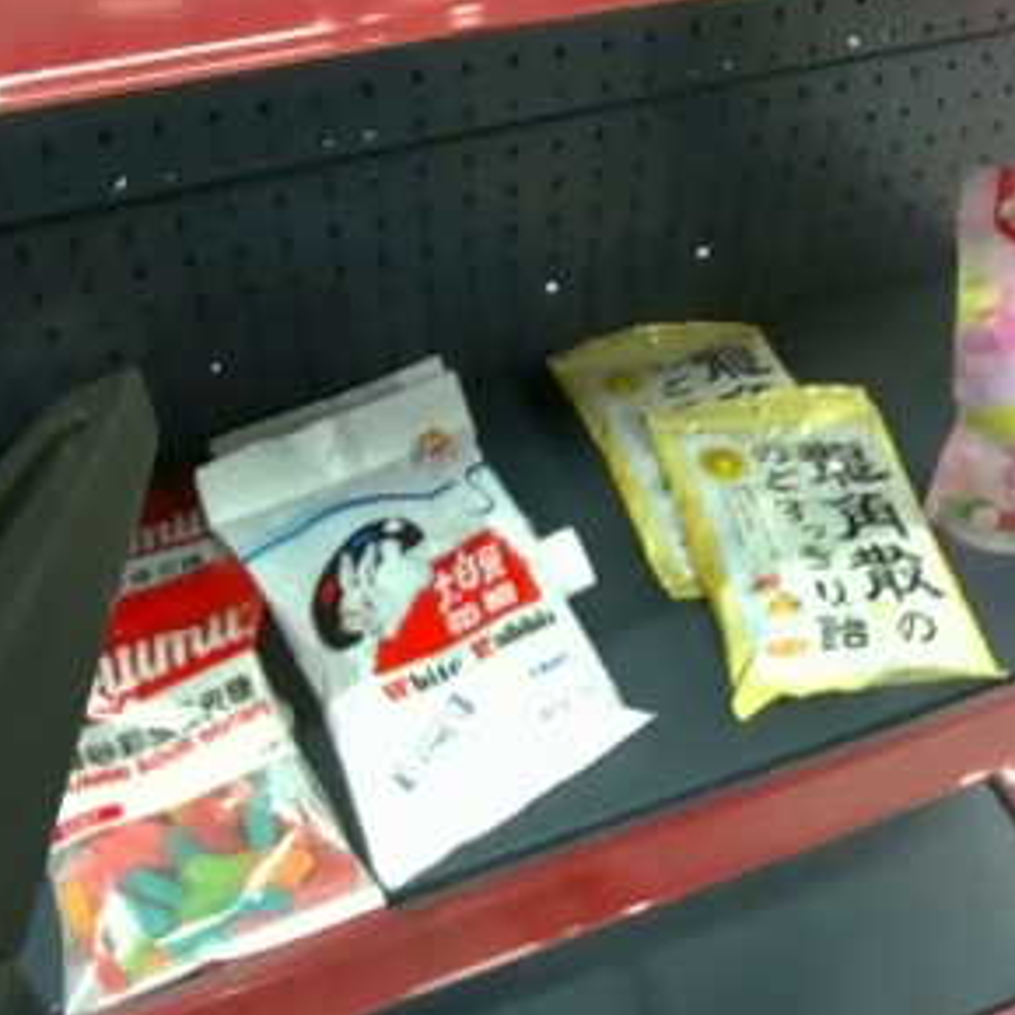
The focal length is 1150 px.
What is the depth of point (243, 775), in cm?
47.9
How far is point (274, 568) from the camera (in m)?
0.530
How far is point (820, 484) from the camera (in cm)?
60.1
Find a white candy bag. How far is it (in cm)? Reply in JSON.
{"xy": [365, 516], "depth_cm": 55.2}
